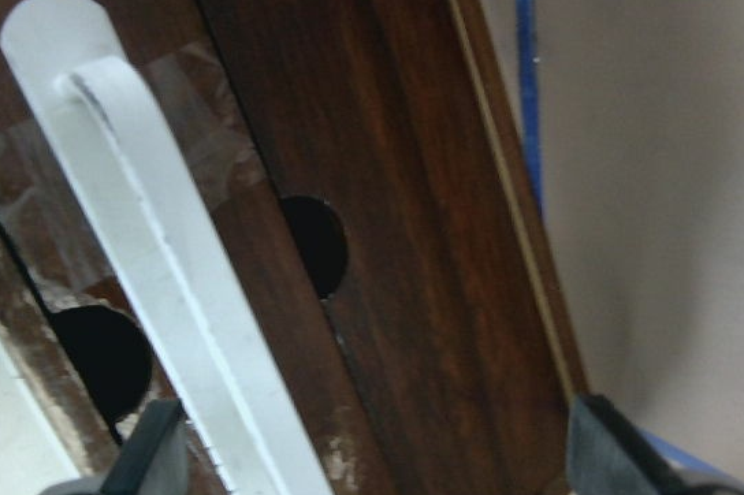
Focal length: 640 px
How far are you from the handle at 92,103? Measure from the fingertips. 10.1 centimetres.
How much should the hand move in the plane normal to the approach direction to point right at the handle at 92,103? 7.0 centimetres to the left and 7.2 centimetres up.
